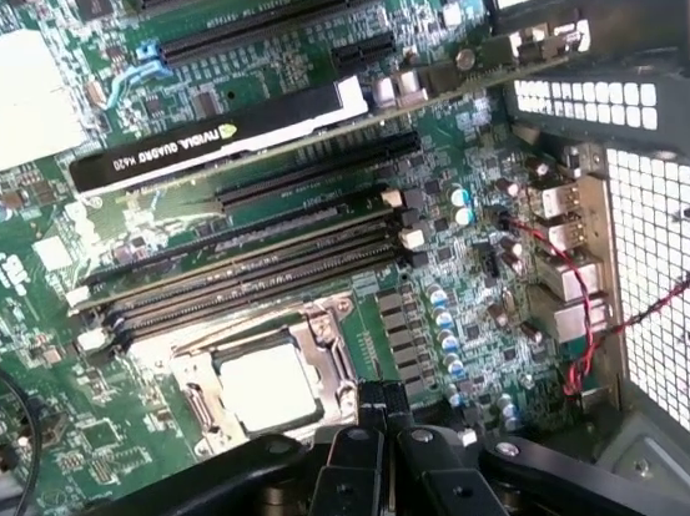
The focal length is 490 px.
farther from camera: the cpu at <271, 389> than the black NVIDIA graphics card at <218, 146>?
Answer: Yes
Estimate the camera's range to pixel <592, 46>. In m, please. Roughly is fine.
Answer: 0.14m
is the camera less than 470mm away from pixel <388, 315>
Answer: Yes
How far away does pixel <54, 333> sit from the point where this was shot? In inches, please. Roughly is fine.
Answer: 9in
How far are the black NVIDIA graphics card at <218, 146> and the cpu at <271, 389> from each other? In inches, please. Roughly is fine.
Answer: 6in
